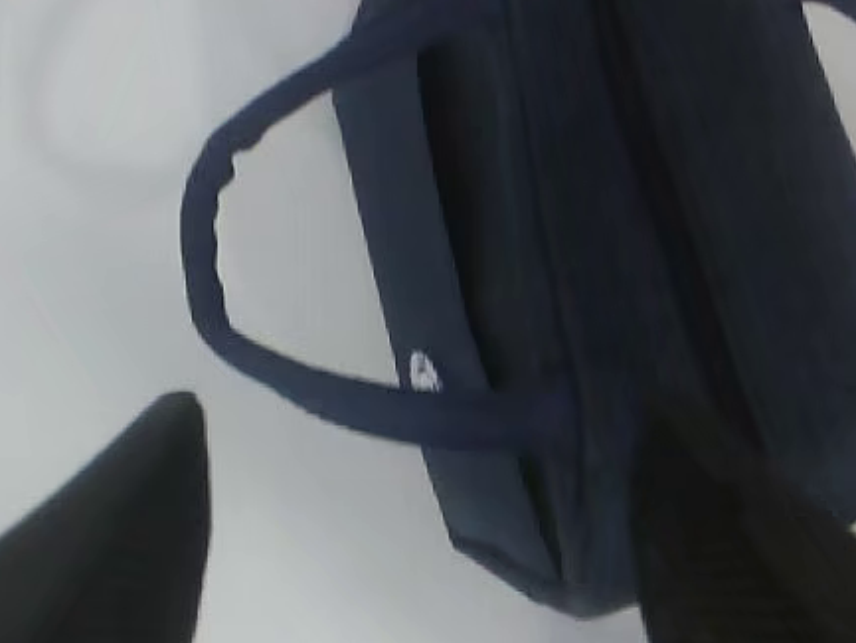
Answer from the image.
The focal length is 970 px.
Operator: right shift needed to reach the bag at 613,204? Return JSON.
Robot: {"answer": true}
Operator: Along the line the hand is pointing, how far ahead of the fingertips does the bag at 613,204 lie (centimetres)? Return JSON.
Robot: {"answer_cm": 15.4}
